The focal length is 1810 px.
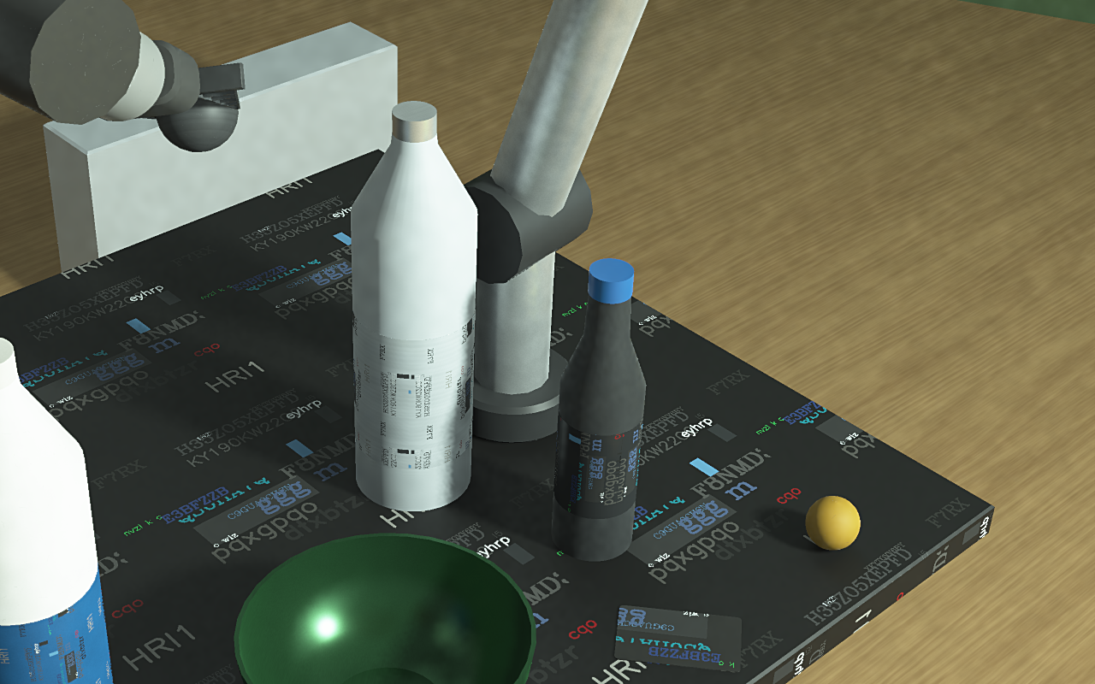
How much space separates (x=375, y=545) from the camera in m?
1.217

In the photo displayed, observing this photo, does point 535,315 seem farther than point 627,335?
Yes

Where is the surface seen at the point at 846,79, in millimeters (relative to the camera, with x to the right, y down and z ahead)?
(623, -549, 3774)

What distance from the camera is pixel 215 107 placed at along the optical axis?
4.050ft

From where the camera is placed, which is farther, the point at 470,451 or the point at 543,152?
the point at 470,451

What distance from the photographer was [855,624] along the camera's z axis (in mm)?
1300

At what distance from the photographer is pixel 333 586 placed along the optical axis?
121.6 cm

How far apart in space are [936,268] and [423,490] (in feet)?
6.551

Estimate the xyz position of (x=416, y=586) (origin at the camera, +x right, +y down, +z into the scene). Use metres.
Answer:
(-0.089, 0.166, 1.226)

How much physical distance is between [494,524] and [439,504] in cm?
4.6

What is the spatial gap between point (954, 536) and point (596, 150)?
2.184 m

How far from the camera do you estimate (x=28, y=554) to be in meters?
0.991

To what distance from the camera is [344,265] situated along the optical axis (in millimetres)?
1630

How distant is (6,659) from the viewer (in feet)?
3.375

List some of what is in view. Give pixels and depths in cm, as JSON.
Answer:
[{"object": "bottle", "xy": [600, 425], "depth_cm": 124.4}]

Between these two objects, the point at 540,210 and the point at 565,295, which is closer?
the point at 540,210

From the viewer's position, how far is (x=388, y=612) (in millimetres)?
1226

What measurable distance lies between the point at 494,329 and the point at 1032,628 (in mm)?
1297
